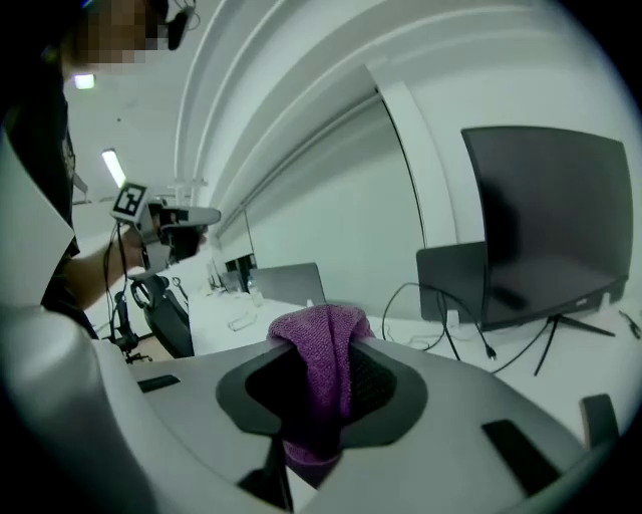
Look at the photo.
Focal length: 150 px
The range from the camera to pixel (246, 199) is 158.0 centimeters.
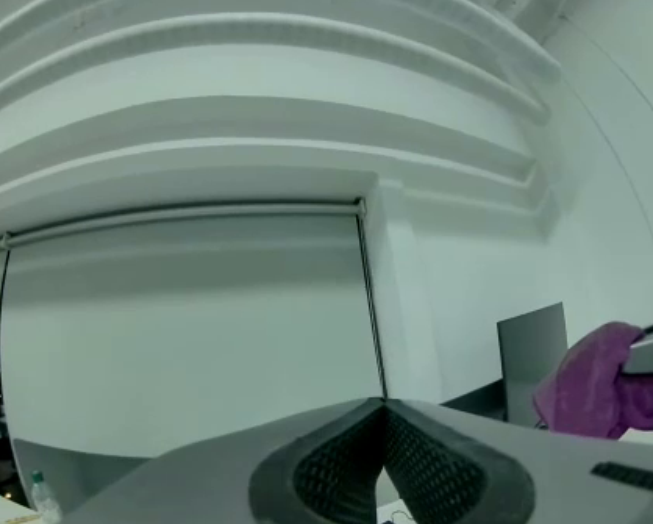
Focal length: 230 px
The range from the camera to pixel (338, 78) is 84.5 centimeters.
